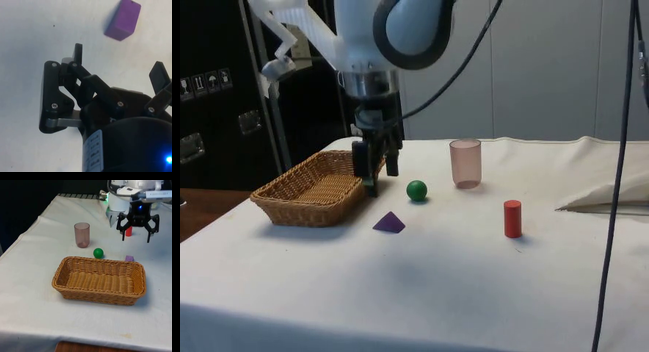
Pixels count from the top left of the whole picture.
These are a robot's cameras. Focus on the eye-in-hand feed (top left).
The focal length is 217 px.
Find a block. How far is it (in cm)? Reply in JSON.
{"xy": [123, 19], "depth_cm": 28.2}
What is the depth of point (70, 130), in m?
0.47
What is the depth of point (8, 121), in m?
0.44
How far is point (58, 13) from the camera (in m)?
0.30
